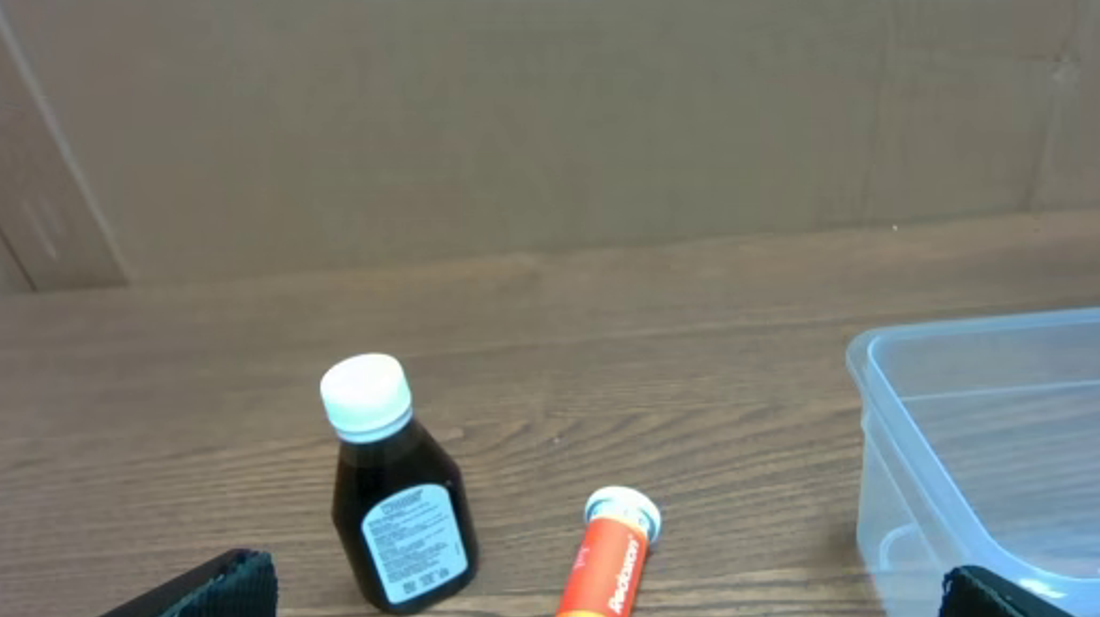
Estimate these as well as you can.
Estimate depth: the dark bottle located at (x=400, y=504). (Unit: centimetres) It's roughly 26.7cm from the lens.
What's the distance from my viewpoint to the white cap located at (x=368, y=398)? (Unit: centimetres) Close to 25.1cm.
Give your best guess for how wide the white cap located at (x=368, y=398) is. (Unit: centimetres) Probably around 2.9cm.
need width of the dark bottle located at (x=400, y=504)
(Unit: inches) 1.9in
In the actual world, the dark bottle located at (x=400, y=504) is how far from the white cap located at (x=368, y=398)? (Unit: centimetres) It comes to 4.5cm.
